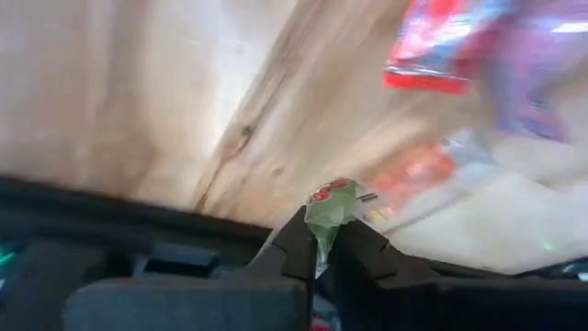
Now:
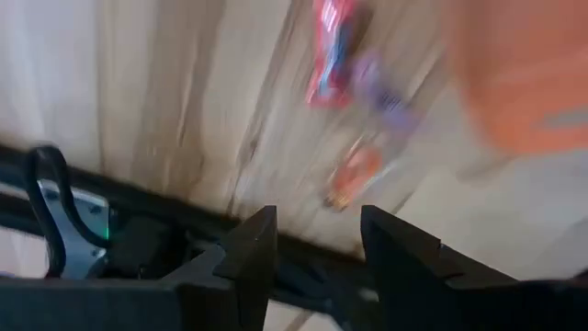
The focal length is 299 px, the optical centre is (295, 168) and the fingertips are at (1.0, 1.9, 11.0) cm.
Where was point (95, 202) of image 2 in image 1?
out of view
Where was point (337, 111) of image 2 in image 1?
[413, 94]
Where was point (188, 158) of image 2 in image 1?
[121, 147]
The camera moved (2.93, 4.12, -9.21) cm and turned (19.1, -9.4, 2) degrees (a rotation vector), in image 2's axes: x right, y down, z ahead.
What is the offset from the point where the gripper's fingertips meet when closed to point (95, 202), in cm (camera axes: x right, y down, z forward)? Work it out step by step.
Same point in image 1: out of view, so can't triangulate
Depth by eye ~ 22.2 cm
Right of the camera ~ -15.1 cm
Down from the camera ~ 2.6 cm
From the fingertips = (right, down, depth) - fingertips = (-15.1, 2.6, 22.2) - (1.0, 1.9, 11.0) = (-16.1, 0.7, 11.2) cm
Would the fingertips close on that exact spot? no
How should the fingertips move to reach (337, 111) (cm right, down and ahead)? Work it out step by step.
Same point in image 1: (413, 94)
Lens distortion: small
Corrected for the turn = (413, 94) rotated by (-19.1, 9.4, -2) degrees = (469, 188)
Disparity in x = 469 - 337 = 132 px
Pixels from centre = 469 - 295 = 174 px
Depth = (focal length * move right - pixels from centre * move ahead) / disparity = (299 * 2.93 - 174 * (-9.21)) / 132 = (876.07 - (-1602.54)) / 132 = 2478.61 / 132 = 18.8 cm
Right of the camera = (x - centre x) * depth / focal length = (337 - 295) * 18.8 / 299 = 2.6 cm
Down from the camera = (y - centre y) * depth / focal length = (111 - 168) * 18.8 / 299 = -3.6 cm
From the fingertips = (right, down, depth) - fingertips = (2.6, -3.6, 18.8) - (1.0, 1.9, 11.0) = (1.6, -5.5, 7.8) cm
Would the fingertips close on that exact spot? no
